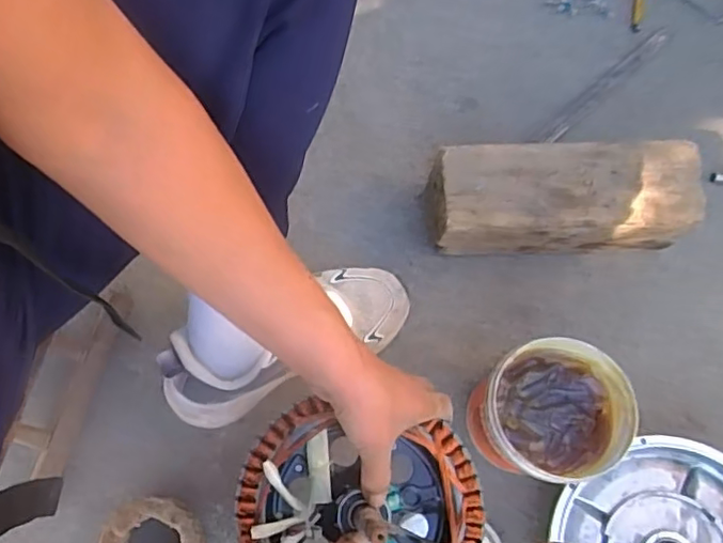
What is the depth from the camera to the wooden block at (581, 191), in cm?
66.7
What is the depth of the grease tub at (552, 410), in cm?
59.9
